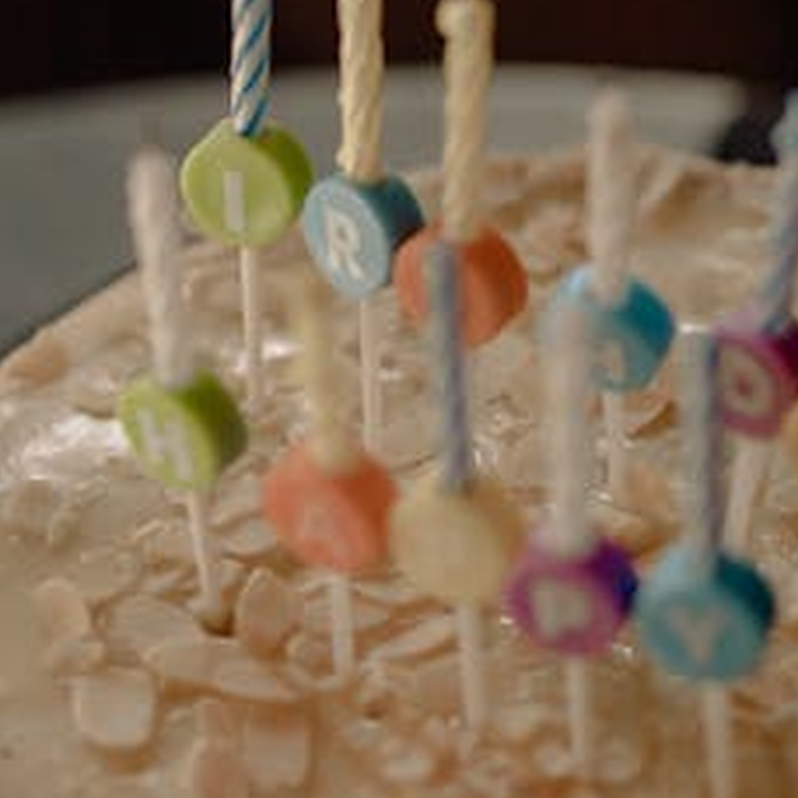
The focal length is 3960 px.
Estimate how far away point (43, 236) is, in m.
0.882
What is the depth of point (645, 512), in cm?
70.9
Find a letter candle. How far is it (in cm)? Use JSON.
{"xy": [358, 183], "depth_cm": 68.7}
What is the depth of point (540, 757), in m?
0.660
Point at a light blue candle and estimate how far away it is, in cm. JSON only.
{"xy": [449, 365], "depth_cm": 60.6}
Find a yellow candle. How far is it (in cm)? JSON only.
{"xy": [463, 106], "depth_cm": 63.4}
